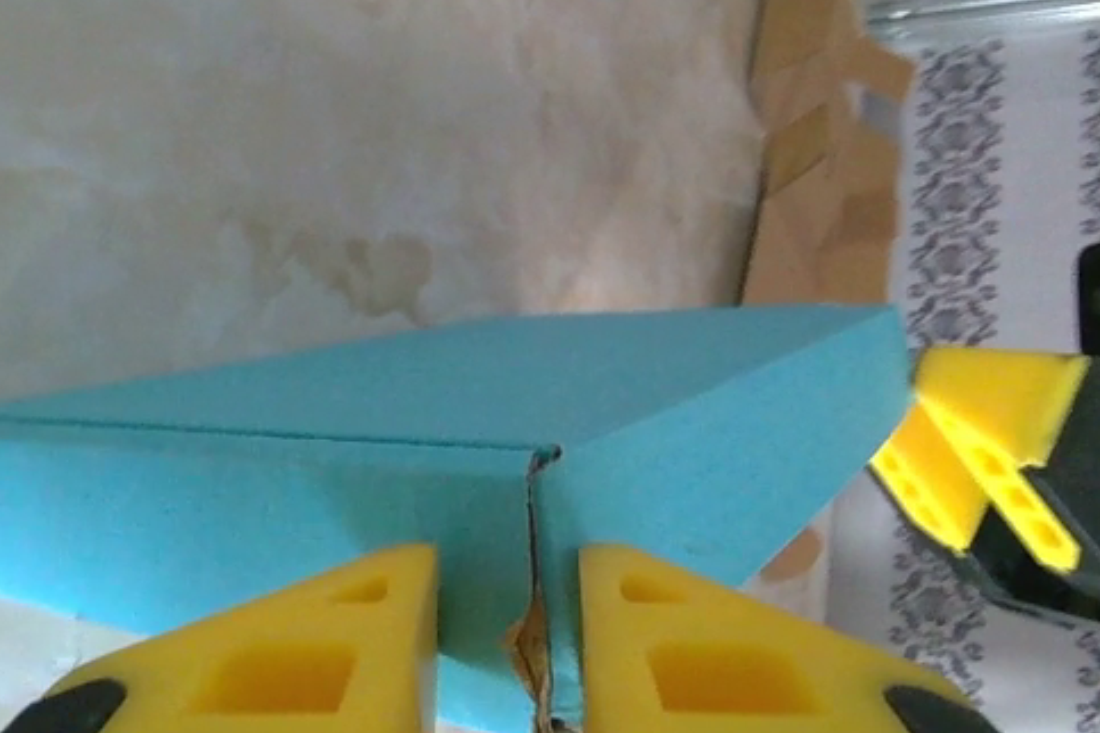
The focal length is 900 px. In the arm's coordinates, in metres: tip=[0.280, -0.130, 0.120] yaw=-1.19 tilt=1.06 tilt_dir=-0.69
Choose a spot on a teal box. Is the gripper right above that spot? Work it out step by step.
Teal box: pixel (144, 506)
Where the gripper would land: (323, 546)
Gap right in the image ≈ -0.002 m
Gap up in the image ≈ 0.001 m
Image right, in the arm's axes = (cos(yaw), sin(yaw)) = (cos(-1.19), sin(-1.19)) = (0.372, -0.928)
Image up, in the arm's axes = (-sin(yaw), cos(yaw)) = (0.928, 0.372)
Move = gap right · image right + gap up · image up = -0.002 · (0.372, -0.928) + 0.001 · (0.928, 0.372) = (0.000, 0.002) m
Target = tip + move = (0.280, -0.130) + (0.000, 0.002) = (0.280, -0.128) m
Length of the move = √(0.000² + 0.002²) = 0.002 m
Lined up (within 0.02 m)? 0.002 < 0.02, so yes
